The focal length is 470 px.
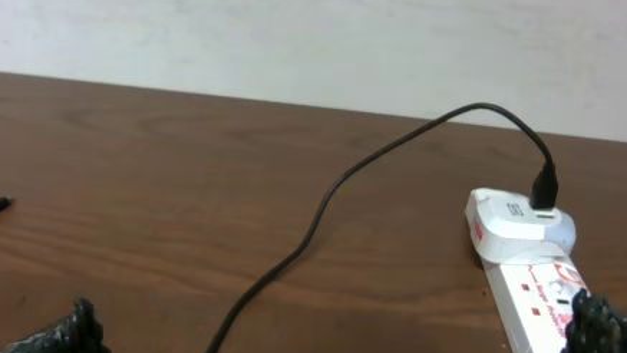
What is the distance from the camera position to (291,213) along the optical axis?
1.356 feet

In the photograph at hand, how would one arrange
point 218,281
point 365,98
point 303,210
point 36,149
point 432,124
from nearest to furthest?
point 218,281
point 303,210
point 36,149
point 432,124
point 365,98

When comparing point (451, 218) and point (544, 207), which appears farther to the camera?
point (451, 218)

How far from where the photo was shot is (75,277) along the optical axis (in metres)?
0.331

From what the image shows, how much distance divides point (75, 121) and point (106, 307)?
312 millimetres

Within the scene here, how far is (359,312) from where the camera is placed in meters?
0.317

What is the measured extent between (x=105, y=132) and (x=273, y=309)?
0.322m

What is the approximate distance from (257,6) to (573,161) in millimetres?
421

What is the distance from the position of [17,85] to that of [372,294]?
560mm

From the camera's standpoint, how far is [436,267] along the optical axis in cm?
36.1

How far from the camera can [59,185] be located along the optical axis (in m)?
0.429

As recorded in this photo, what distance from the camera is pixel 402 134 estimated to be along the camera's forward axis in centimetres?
56.7

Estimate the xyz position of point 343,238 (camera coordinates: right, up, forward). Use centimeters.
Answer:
(2.5, -5.2, 38.5)

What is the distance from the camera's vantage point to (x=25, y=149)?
1.581ft

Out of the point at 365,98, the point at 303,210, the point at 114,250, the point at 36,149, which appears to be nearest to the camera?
the point at 114,250

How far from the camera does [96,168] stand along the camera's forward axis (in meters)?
0.457

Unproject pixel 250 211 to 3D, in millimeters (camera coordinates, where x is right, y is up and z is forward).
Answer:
(-55, -31, 410)

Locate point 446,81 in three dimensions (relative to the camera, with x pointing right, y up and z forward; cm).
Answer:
(17.0, 12.1, 58.8)

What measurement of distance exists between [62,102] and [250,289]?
40.8 centimetres

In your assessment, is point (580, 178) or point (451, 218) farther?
point (580, 178)

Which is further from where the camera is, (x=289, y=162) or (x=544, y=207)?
(x=289, y=162)

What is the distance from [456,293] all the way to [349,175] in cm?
16.3

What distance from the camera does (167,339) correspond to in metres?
0.289
